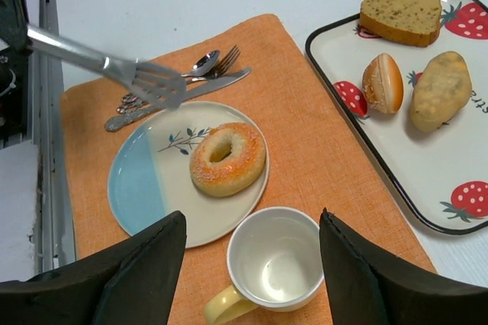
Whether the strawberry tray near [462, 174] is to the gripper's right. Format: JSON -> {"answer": true}
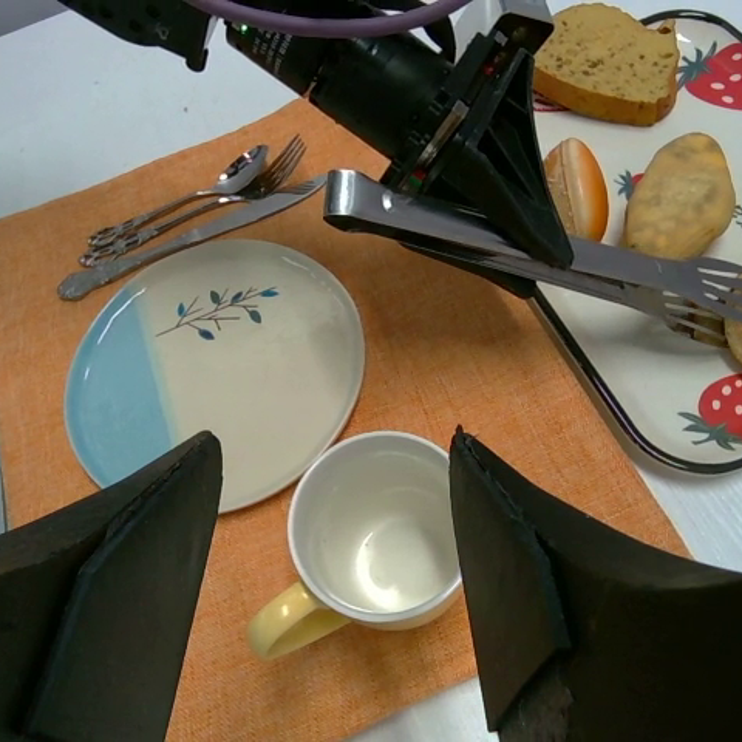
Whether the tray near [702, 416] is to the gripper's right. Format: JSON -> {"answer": true}
